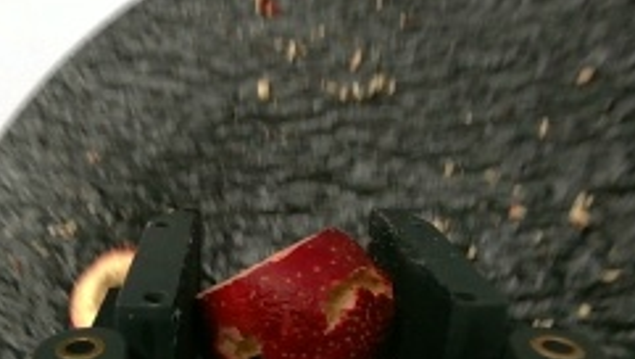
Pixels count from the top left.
> Is the separation between the black round plate at column 504, row 83 and the camera under 56 mm? Answer yes or no.
no
> From where this photo was taken, how far away is pixel column 546, row 347?
Roughly 72 mm.
> Say the depth of pixel column 301, row 51.
Somewhere near 169 mm.
> Estimate the true distance between the black round plate at column 504, row 83 and pixel column 523, row 215.
Around 32 mm, point to point.
